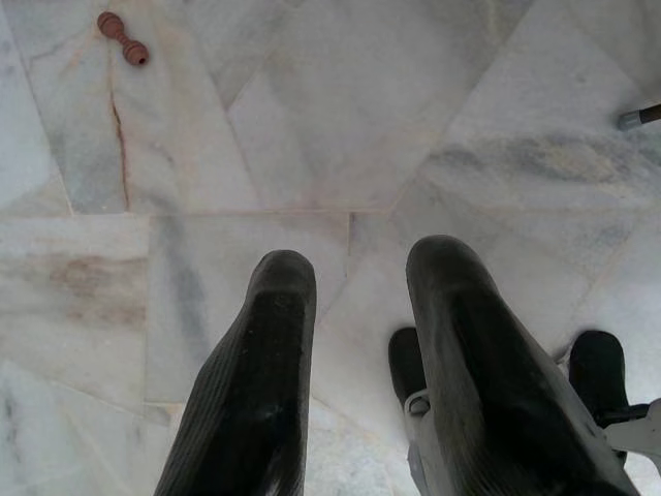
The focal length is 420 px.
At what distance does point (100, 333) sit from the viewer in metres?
0.696

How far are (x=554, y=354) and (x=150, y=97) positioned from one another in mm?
766

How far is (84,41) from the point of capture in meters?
0.740

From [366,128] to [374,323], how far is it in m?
0.307

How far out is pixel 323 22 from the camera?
69.3 cm

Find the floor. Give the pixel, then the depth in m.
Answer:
(311, 113), 0.680 m

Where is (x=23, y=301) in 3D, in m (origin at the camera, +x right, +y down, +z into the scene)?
(-0.534, 0.090, 0.718)

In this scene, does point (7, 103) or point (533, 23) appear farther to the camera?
point (7, 103)

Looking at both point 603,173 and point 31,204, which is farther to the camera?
point 31,204

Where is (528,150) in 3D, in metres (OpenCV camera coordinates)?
(0.298, -0.151, 0.642)

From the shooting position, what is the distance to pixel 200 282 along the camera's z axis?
2.230ft

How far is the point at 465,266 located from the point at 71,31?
2.994 feet

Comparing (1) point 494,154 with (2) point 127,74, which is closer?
(1) point 494,154

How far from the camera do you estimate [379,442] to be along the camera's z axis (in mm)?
631

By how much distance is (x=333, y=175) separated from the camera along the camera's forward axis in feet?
2.191

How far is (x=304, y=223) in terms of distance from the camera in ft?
2.186

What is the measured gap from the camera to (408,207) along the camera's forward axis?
652 millimetres

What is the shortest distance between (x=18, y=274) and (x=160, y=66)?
1.427ft
